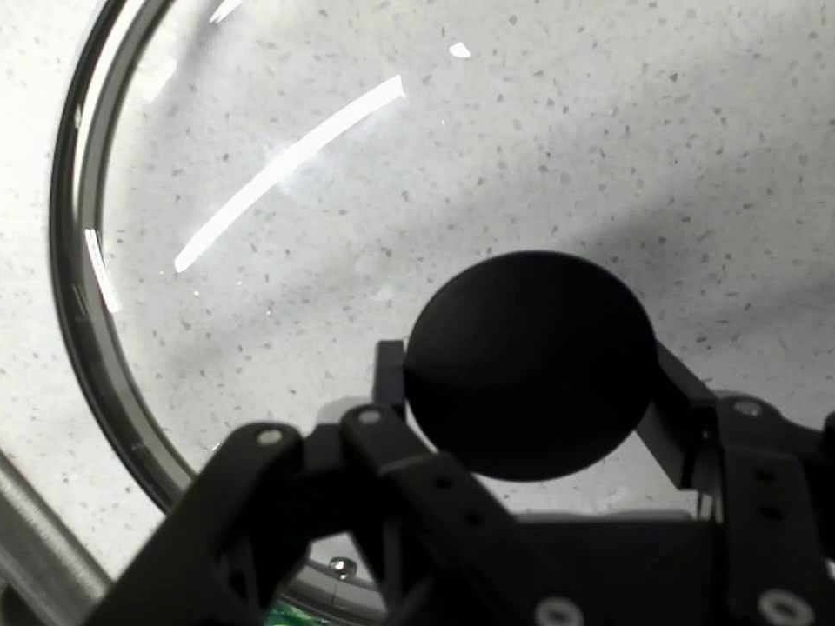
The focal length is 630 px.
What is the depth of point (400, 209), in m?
0.213
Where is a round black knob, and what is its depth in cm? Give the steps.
Position in the image: (531, 346)
Opposite edges: (405, 372), (656, 360)
Span in the image = sqrt((656 - 405)**2 + (372 - 360)**2) = 251 px
True span ~ 5.7 cm
Depth = focal length * true span / span in the image = 630 * 5.7 / 251 = 14.3 cm
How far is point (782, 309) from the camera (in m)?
0.211
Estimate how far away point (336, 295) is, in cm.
22.6
